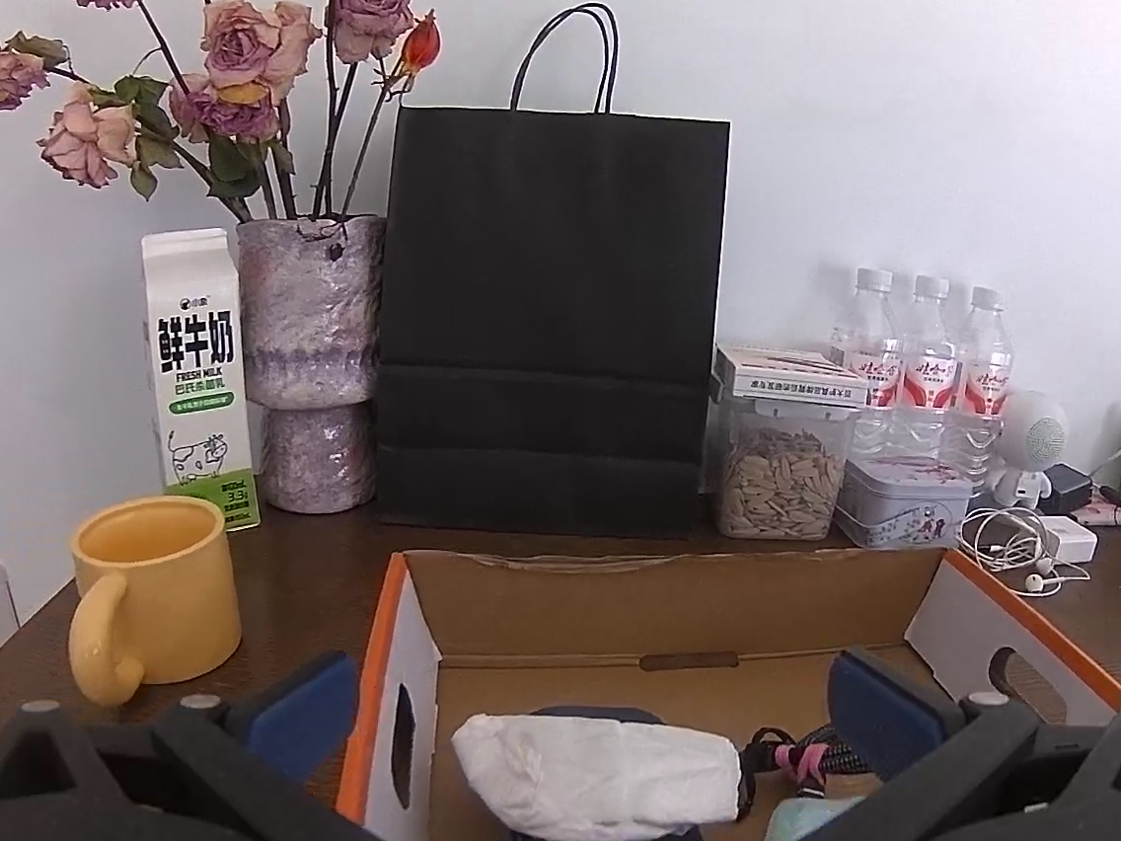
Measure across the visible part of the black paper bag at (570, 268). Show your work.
Actual size ≈ 24.5 cm
Endpoints: (386, 255), (716, 279)
Apparent size = √((716 − 386)² + (279 − 255)²) = 331 px
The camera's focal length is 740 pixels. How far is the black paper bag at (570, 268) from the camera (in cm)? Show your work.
Distance = focal length × actual size ÷ apparent size = 740 × 24.5 ÷ 331 = 54.8 cm
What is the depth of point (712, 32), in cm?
56.2
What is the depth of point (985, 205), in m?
0.618
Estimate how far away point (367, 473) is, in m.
0.597
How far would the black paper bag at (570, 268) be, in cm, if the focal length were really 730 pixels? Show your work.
Distance = focal length × actual size ÷ apparent size = 730 × 24.5 ÷ 331 = 54.0 cm
